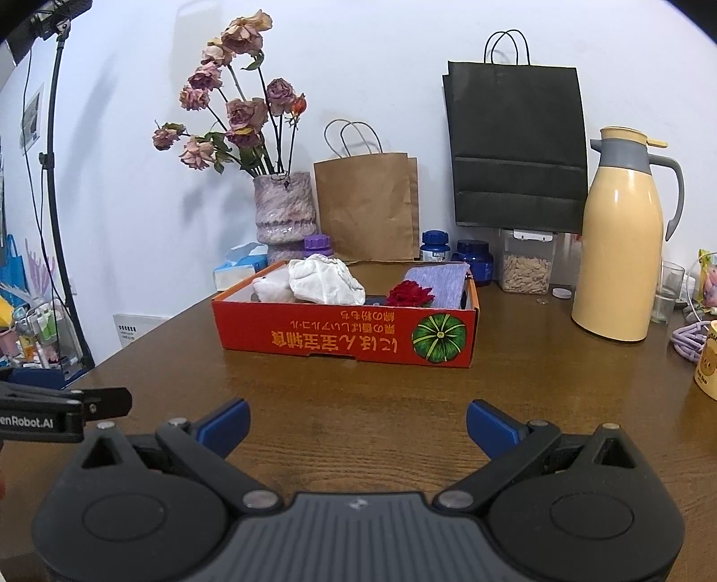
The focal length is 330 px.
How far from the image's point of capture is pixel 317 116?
63.9 centimetres

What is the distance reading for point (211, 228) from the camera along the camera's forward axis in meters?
0.824

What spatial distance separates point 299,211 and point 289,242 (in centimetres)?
6.7

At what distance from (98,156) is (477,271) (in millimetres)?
1312

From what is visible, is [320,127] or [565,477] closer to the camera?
[565,477]

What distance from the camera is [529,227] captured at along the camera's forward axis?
0.516m

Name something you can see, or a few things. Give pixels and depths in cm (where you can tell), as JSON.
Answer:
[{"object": "clear glass", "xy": [670, 291]}, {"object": "yellow cup", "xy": [707, 363]}, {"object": "red cardboard box", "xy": [345, 336], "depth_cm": 37.0}, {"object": "yellow thermos", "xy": [621, 251], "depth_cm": 34.0}, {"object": "wooden table", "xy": [359, 385], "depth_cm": 33.6}]

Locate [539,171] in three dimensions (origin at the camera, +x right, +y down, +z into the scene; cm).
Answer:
(31.5, -26.6, 47.8)

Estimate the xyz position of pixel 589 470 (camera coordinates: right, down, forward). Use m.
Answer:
(0.051, 0.033, 0.055)

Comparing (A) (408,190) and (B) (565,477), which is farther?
(A) (408,190)

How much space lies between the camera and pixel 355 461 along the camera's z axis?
240 millimetres

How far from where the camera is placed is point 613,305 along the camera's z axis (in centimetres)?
36.7

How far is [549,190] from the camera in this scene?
0.483 metres

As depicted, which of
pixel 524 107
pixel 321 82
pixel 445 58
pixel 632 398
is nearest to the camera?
pixel 632 398

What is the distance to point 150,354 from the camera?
1.377ft

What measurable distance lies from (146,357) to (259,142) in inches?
16.78

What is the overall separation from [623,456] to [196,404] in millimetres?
349

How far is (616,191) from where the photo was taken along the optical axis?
0.326 meters
